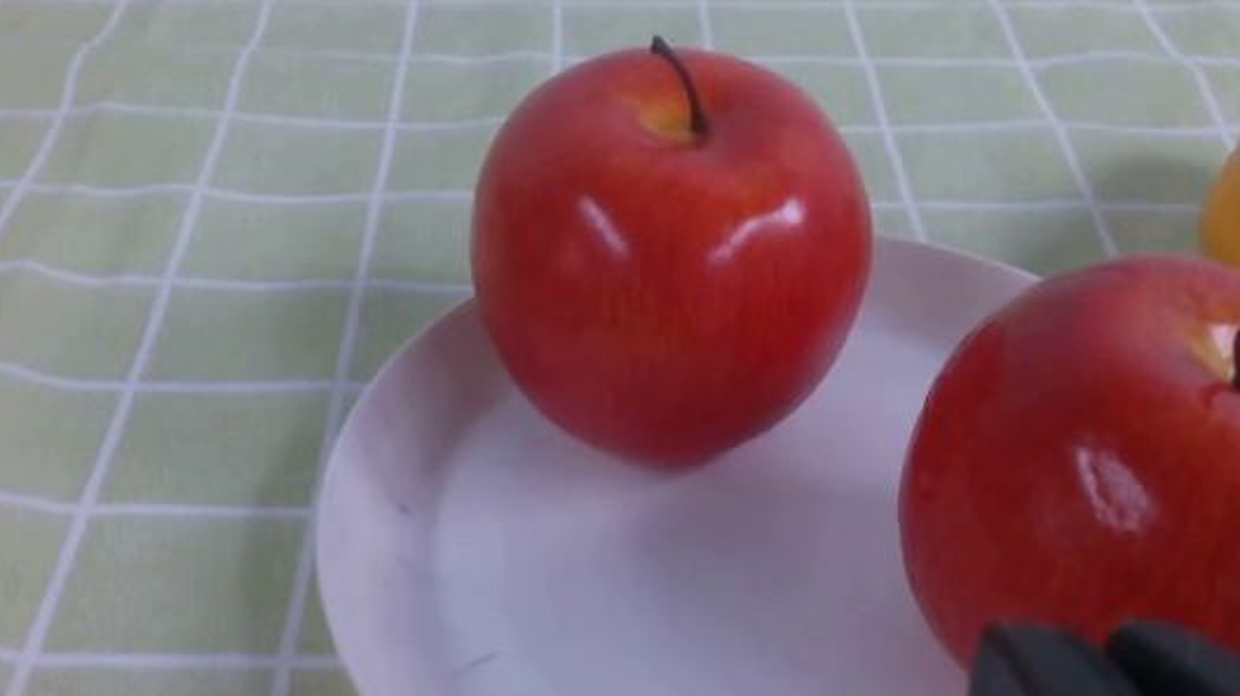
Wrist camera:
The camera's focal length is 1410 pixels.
Any idea how wide one of the apples is?
a) 147mm
b) 78mm
b) 78mm
